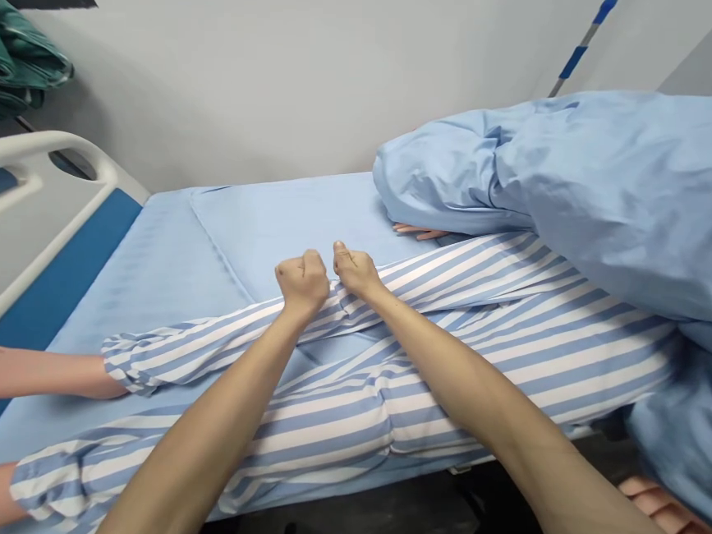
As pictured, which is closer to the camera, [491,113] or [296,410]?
[296,410]

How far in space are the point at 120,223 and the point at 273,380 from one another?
0.72 m

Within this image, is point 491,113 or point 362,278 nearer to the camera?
point 362,278

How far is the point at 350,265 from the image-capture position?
347mm

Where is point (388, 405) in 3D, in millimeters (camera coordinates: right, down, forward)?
(36, 206, 294)

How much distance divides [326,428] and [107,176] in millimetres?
869

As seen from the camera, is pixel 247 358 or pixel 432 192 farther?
pixel 432 192

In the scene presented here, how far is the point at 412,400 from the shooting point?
29.4cm

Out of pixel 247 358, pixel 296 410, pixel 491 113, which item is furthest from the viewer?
pixel 491 113

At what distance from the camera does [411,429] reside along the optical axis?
281mm

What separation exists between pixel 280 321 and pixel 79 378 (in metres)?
0.31

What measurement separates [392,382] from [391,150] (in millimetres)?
545

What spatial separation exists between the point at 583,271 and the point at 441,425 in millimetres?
315

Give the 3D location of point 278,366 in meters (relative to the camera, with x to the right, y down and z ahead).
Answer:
(-0.079, 0.132, 0.262)

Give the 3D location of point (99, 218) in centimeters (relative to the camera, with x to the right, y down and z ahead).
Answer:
(-59.2, -14.7, 58.4)

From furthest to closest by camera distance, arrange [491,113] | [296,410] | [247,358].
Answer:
[491,113]
[296,410]
[247,358]

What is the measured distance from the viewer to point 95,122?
886 millimetres

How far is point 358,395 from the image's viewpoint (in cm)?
30.4

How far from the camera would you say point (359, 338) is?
17.04 inches

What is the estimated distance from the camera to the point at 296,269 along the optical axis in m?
0.29

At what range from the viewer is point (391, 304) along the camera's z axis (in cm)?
32.0

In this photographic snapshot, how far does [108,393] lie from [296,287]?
340 mm

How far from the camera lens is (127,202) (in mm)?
680
